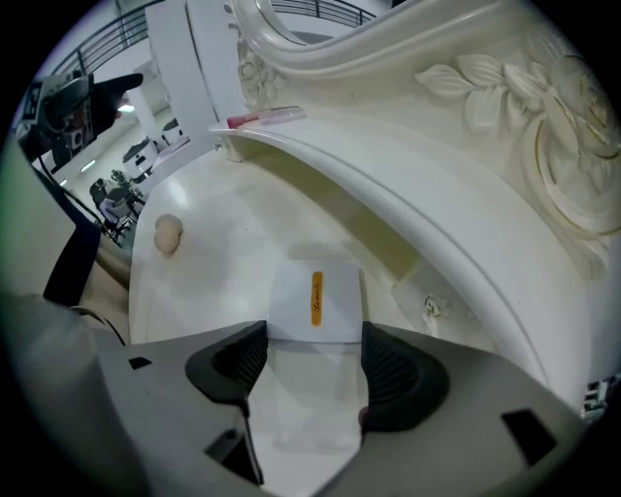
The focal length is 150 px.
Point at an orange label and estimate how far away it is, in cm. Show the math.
Position in the image: (316, 301)
Edges: (316, 272), (316, 326)
Size in the image = 326 - 272 = 54 px
Physical size ~ 4.0 cm
Distance = focal length * physical size / size in the image = 150 * 4.0 / 54 = 11.1 cm
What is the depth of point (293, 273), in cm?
11.4
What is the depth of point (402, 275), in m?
0.126
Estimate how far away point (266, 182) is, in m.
0.228
